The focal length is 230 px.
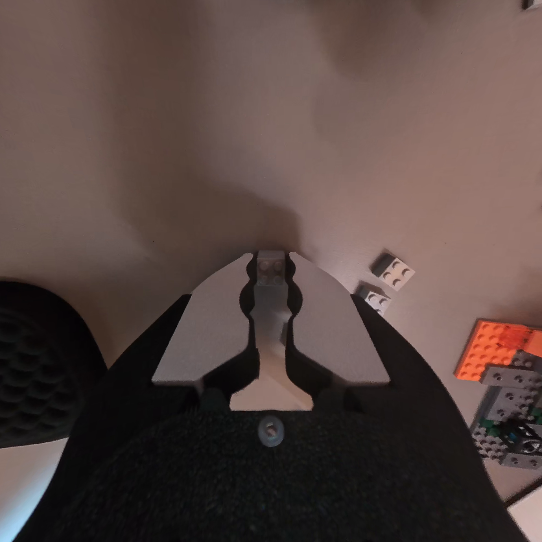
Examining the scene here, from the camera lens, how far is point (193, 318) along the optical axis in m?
0.083

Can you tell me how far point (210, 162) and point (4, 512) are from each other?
15.34 inches

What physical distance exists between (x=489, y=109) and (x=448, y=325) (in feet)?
0.429

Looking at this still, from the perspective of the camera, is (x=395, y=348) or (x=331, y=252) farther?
(x=331, y=252)

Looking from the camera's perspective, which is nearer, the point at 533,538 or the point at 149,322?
the point at 149,322

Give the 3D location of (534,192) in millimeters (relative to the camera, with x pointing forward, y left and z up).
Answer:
(133, -154, 46)

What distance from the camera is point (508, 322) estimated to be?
0.159 metres

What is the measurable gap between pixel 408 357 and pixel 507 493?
11.51 inches

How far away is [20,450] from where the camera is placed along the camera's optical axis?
0.199 metres

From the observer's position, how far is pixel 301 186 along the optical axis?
133 mm

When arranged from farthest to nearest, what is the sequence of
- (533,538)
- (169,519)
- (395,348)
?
1. (533,538)
2. (395,348)
3. (169,519)

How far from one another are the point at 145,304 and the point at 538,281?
0.263 meters

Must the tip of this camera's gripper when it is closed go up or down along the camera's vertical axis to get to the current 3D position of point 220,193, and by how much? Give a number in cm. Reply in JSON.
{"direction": "up", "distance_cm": 3.7}

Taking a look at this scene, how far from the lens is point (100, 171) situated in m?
0.131

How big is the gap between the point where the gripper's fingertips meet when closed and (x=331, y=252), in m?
0.039

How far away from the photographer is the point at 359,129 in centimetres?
12.4

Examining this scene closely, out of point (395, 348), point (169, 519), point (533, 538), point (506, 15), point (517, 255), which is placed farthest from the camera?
point (533, 538)

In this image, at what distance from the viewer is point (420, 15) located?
10.9 cm

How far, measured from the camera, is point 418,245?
143 millimetres

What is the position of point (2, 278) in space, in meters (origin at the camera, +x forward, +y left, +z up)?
(0.151, 0.179, -0.005)

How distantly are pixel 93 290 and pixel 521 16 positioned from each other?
28.0cm

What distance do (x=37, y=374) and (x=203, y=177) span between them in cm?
17.1

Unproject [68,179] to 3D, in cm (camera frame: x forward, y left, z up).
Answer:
(13.3, 11.8, 5.3)

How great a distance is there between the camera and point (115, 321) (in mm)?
161

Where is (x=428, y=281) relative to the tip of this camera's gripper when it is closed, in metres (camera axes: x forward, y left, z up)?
(0.006, -0.104, -0.015)

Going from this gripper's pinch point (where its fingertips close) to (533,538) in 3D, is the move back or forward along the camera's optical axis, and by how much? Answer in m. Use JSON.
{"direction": "forward", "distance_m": 0.081}

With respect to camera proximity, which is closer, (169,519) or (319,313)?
(169,519)
